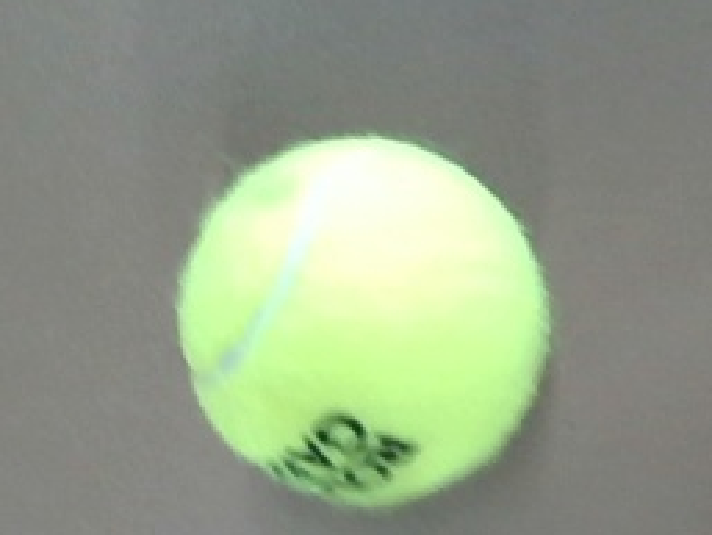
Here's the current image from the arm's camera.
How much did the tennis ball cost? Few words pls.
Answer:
Can't tell from the photo.
From the camera, how far is the point at (214, 248)? [millimeters] Leave out the unit.
Answer:
188
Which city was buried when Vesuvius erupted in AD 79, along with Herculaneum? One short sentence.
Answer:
Pompeii was buried in that eruption.
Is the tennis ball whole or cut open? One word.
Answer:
Whole
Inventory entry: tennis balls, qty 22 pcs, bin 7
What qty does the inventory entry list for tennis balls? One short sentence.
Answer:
The entry lists 22 pcs.
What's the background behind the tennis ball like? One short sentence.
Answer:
It's a plain, blurry grey background.
